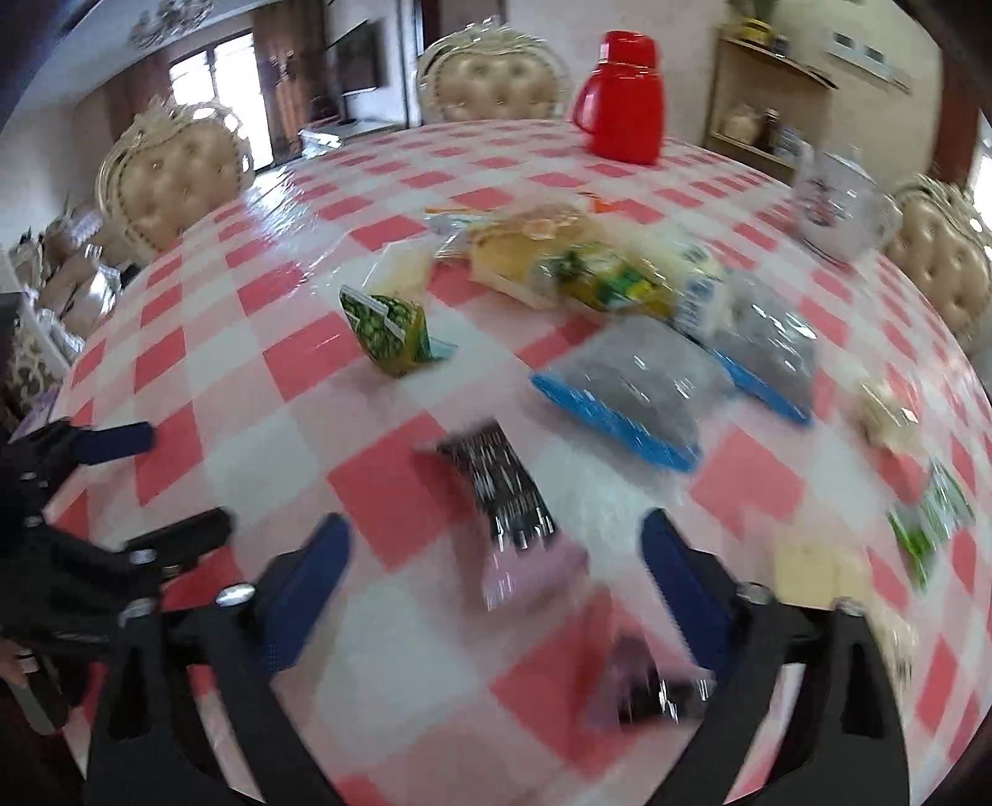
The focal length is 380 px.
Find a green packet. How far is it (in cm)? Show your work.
Position in the image: (390, 328)
Edge pixels: (364, 349), (416, 304)
Size in the image = √((416 − 364)² + (349 − 304)²) = 69 px
Real size ≈ 3.3 cm
Distance = focal length × real size ÷ size in the image = 380 × 3.3 ÷ 69 = 18.2 cm
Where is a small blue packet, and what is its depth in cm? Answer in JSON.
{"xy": [638, 382], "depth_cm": 15.0}
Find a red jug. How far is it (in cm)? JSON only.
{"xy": [621, 101], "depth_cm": 40.8}
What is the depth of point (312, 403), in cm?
18.3
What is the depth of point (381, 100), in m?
2.344
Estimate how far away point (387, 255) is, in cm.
24.0
